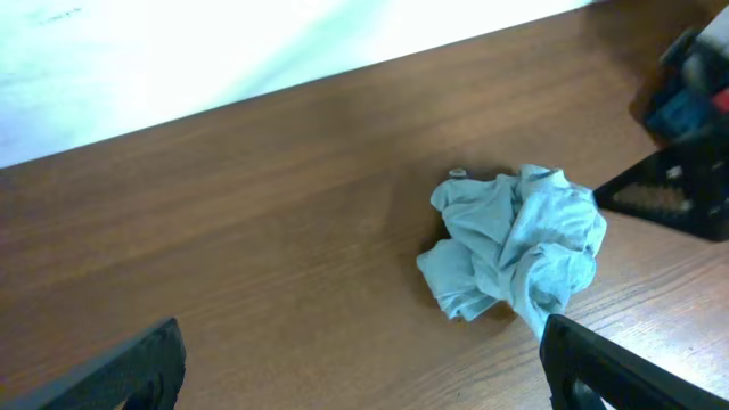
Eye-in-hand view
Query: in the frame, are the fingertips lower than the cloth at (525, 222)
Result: Yes.
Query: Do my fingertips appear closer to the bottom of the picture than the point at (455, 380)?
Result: No.
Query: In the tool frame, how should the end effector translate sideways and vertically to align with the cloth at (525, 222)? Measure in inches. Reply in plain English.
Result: To line the gripper up with the cloth at (525, 222) in its own frame, it should move 5.9 inches right and 3.7 inches down.
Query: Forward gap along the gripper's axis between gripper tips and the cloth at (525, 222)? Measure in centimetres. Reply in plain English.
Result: The approach-axis offset between the TCP and the cloth at (525, 222) is 23.4 centimetres.
